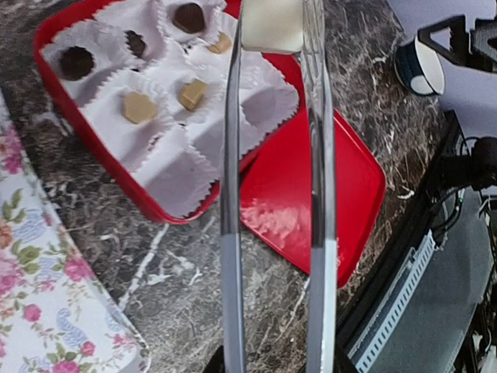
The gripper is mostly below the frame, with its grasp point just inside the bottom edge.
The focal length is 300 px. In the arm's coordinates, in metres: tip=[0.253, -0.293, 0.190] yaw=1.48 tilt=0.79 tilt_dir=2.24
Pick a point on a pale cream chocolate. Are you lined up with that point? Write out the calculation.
Pale cream chocolate: at (193, 92)
Spot straight below the gripper: (155, 279)
Offset right in the picture ≈ 0.023 m
Offset up in the picture ≈ 0.161 m
Picture right, in the arm's axes = (cos(yaw), sin(yaw)) = (cos(1.48), sin(1.48)) = (0.091, 0.996)
Picture up, in the arm's axes = (-sin(yaw), cos(yaw)) = (-0.996, 0.091)
Move = offset right × picture right + offset up × picture up = 0.023 × (0.091, 0.996) + 0.161 × (-0.996, 0.091) = (-0.158, 0.038) m
Target = tip + move = (0.253, -0.293) + (-0.158, 0.038) = (0.095, -0.255) m
Distance to move = √((-0.158)² + 0.038²) = 0.163 m
Lined up (within 0.02 m)? 0.163 ≥ 0.02, so no
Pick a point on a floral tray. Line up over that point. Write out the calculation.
Floral tray: at (72, 351)
Spot straight below the gripper: (155, 279)
Offset right in the picture ≈ -0.079 m
Offset up in the picture ≈ -0.058 m
Picture right, in the arm's axes = (cos(yaw), sin(yaw)) = (cos(1.48), sin(1.48)) = (0.091, 0.996)
Picture up, in the arm's axes = (-sin(yaw), cos(yaw)) = (-0.996, 0.091)
Move = offset right × picture right + offset up × picture up = -0.079 × (0.091, 0.996) + (-0.058) × (-0.996, 0.091) = (0.051, -0.084) m
Target = tip + move = (0.253, -0.293) + (0.051, -0.084) = (0.304, -0.377) m
Distance to move = √(0.051² + (-0.084)²) = 0.098 m
Lined up to begin with (within 0.02 m)? 0.098 ≥ 0.02, so no
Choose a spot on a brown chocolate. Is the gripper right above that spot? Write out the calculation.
Brown chocolate: at (189, 21)
Spot straight below the gripper: (155, 279)
Offset right in the picture ≈ 0.011 m
Offset up in the picture ≈ 0.235 m
Picture right, in the arm's axes = (cos(yaw), sin(yaw)) = (cos(1.48), sin(1.48)) = (0.091, 0.996)
Picture up, in the arm's axes = (-sin(yaw), cos(yaw)) = (-0.996, 0.091)
Move = offset right × picture right + offset up × picture up = 0.011 × (0.091, 0.996) + 0.235 × (-0.996, 0.091) = (-0.233, 0.032) m
Target = tip + move = (0.253, -0.293) + (-0.233, 0.032) = (0.020, -0.261) m
Distance to move = √((-0.233)² + 0.032²) = 0.235 m
Lined up (within 0.02 m)? 0.235 ≥ 0.02, so no
